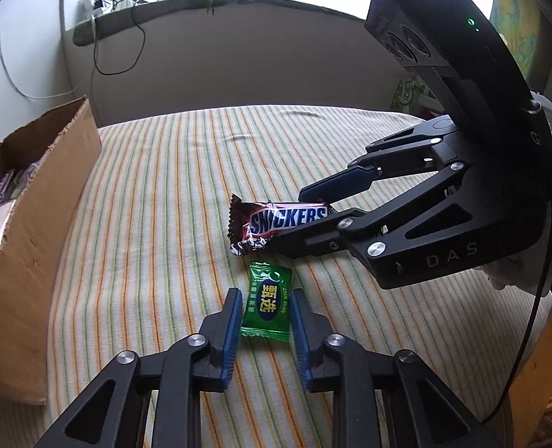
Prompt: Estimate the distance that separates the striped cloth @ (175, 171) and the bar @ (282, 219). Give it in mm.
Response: 110 mm

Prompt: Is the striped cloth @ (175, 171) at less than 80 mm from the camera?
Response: nope

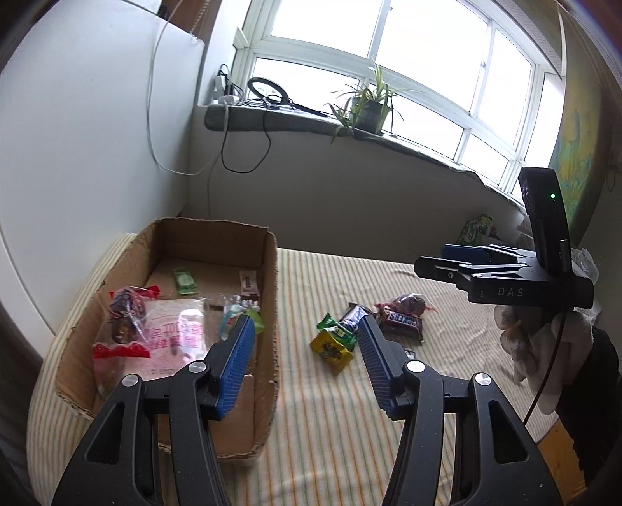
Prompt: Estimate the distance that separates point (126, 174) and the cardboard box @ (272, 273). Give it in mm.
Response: 327 mm

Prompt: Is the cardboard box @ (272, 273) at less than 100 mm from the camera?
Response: nope

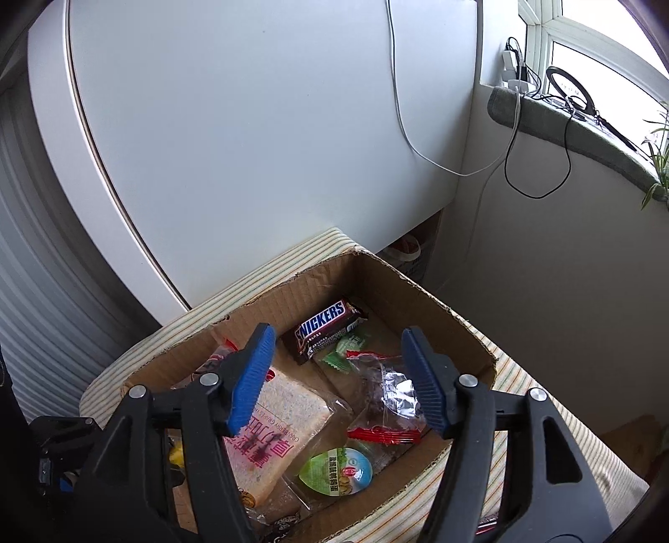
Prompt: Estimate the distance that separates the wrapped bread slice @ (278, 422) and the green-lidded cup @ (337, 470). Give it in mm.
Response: 55 mm

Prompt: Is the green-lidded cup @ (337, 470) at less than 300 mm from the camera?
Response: yep

